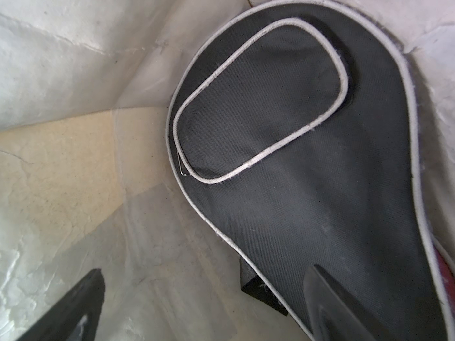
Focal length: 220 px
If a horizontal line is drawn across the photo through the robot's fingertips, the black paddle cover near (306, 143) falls above it.
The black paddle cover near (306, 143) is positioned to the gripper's right.
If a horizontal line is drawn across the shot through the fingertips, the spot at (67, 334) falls below it.
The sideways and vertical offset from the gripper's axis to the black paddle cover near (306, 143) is 8.4 cm to the right and 2.4 cm up.
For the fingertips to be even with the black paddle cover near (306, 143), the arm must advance 9.5 cm.
